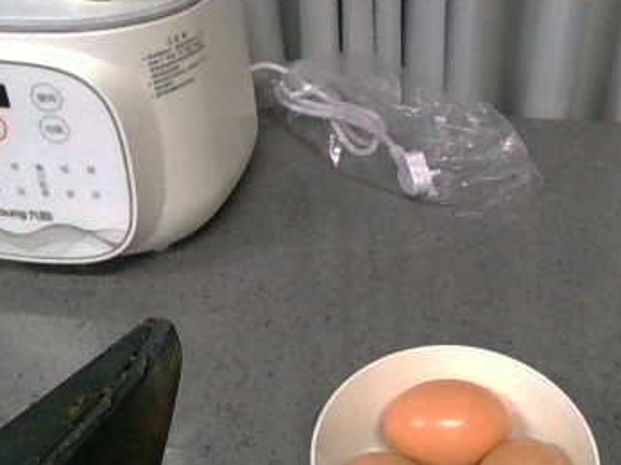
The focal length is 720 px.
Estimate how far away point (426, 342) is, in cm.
41.1
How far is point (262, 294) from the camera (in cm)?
44.4
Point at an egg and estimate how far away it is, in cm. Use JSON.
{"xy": [446, 424], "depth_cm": 30.7}
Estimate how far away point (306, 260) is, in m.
0.476
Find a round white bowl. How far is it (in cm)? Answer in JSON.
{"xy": [330, 431], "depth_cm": 30.3}
